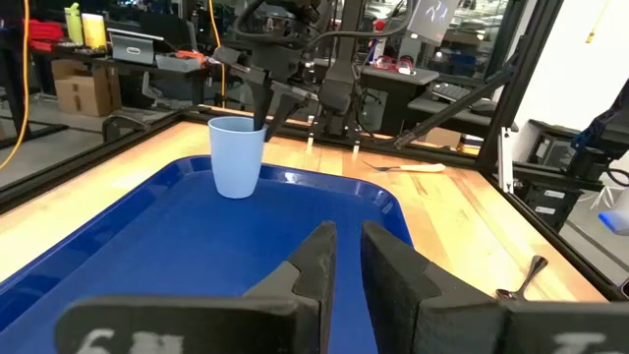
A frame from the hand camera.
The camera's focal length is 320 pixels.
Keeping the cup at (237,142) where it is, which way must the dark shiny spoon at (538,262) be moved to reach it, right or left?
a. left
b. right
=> a.
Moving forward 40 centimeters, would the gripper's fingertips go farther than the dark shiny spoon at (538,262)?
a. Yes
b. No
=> a.
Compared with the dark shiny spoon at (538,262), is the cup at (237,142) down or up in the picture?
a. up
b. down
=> a.
